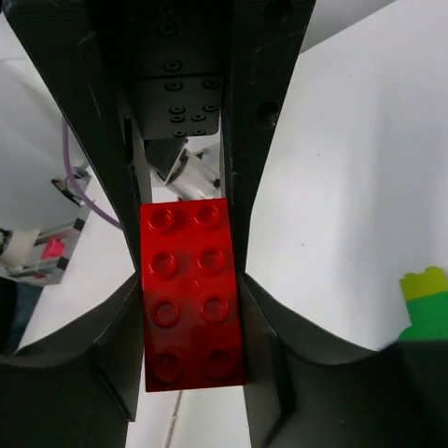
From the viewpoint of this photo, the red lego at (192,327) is 4.7 inches away.
